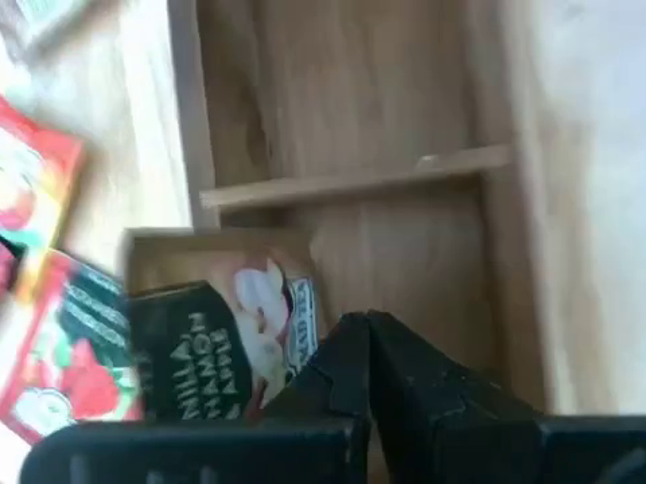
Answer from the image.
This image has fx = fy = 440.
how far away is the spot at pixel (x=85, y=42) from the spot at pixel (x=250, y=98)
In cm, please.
Approx. 7.8 cm.
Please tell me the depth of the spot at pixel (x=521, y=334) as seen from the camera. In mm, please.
Approx. 131 mm.
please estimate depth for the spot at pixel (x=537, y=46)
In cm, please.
Approx. 12.8 cm.
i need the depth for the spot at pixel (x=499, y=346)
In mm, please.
Approx. 133 mm.
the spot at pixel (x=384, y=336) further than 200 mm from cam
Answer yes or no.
No.
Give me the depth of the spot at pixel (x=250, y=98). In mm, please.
Approx. 151 mm.
